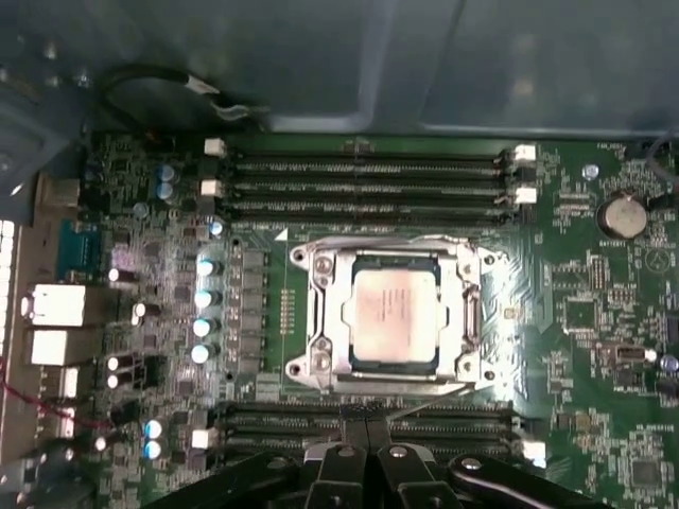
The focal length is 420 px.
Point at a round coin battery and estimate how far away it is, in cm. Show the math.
Location: (623, 215)
Opposite edges: (596, 215), (647, 215)
Size in the image = 647 - 596 = 51 px
Physical size ≈ 2.3 cm
Depth = focal length * physical size / size in the image = 420 * 2.3 / 51 = 18.9 cm
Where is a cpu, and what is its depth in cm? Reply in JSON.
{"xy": [393, 312], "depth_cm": 19.9}
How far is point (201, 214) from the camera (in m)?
0.199
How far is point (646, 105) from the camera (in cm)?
18.1
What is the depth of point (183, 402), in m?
0.204
